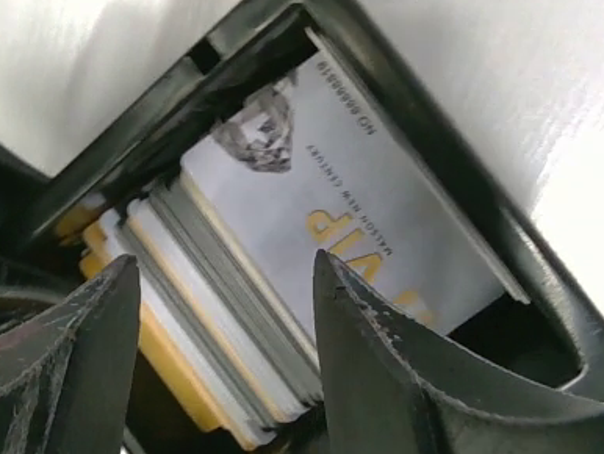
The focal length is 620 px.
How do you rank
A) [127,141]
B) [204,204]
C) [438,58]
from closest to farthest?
1. [127,141]
2. [204,204]
3. [438,58]

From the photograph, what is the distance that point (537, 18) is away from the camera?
19.2cm

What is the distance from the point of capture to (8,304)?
0.174 metres

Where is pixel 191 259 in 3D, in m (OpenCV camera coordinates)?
(-0.034, 0.010, 0.188)

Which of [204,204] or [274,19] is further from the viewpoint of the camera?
[204,204]

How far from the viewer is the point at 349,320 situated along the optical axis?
0.346 ft

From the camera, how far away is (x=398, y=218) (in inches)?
6.74

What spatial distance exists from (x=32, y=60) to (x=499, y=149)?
18.5cm

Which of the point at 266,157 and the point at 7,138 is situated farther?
the point at 7,138

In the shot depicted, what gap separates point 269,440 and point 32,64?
174 millimetres

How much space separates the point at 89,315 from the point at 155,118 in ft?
0.215

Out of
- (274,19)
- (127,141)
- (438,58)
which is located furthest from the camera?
(438,58)

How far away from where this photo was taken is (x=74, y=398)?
0.276 feet

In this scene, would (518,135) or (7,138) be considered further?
(7,138)

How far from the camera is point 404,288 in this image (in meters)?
0.176

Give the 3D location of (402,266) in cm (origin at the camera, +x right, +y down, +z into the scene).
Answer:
(2.8, 1.1, 17.5)

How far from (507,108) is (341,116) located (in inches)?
2.67

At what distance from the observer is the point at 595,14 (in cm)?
18.8

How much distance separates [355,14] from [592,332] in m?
0.083

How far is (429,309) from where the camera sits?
176 mm

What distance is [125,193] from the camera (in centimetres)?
18.4

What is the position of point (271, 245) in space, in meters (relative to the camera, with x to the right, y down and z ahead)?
(-0.009, 0.005, 0.182)
